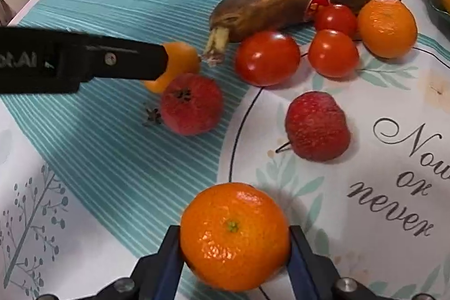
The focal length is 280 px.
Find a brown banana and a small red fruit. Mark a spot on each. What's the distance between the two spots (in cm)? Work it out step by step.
Brown banana: at (277, 2), depth ≈ 14.2 cm
Small red fruit: at (192, 101), depth ≈ 13.1 cm
Offset across the image ≈ 7.9 cm
Depth offset = 14.2 - 13.1 = 1.1 cm
Distance = sqrt(offset across the image^2 + depth offset^2) = sqrt(7.9^2 + 1.1^2) = 8.0 cm
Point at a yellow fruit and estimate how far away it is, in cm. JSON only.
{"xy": [184, 59], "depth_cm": 14.6}
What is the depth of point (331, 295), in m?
0.07
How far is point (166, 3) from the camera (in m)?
0.21
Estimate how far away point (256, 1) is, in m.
0.14
